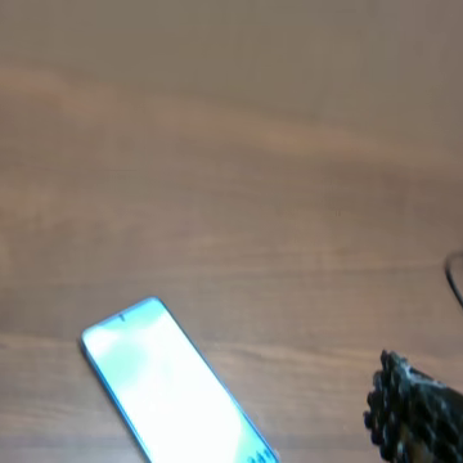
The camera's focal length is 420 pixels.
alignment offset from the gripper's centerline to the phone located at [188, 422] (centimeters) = 0.6 right, then 17.5 down
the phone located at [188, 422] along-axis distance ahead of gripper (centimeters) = 13.2
